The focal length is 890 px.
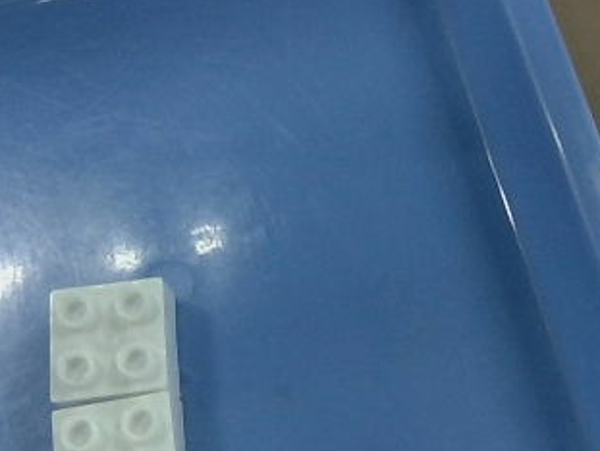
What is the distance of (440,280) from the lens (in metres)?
0.301

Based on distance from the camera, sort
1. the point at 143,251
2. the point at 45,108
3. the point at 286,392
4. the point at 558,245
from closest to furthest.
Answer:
1. the point at 558,245
2. the point at 286,392
3. the point at 143,251
4. the point at 45,108

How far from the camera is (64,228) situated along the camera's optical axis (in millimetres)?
326

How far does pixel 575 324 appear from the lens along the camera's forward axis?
0.269 m

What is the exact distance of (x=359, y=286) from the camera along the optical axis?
1.002 feet

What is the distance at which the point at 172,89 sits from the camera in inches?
13.32

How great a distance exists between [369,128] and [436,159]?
27mm

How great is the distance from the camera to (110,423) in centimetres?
27.3

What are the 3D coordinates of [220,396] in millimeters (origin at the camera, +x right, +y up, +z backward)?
(-26, -57, -302)

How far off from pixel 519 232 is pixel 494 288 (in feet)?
0.069

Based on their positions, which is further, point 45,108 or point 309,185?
point 45,108

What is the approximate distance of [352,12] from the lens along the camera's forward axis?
33.5cm

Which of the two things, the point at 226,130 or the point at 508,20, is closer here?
the point at 508,20

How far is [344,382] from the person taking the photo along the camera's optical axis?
0.297m

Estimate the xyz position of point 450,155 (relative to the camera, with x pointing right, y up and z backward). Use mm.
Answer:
(53, 25, -311)

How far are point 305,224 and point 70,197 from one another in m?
0.087

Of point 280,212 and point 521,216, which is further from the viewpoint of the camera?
point 280,212

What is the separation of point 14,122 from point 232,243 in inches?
3.92

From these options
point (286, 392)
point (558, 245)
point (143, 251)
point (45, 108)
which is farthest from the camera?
point (45, 108)

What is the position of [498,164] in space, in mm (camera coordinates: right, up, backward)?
(67, 21, -299)

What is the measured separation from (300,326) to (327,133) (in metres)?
0.071

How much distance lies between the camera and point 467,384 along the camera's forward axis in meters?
0.291

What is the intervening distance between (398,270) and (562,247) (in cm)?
5.9
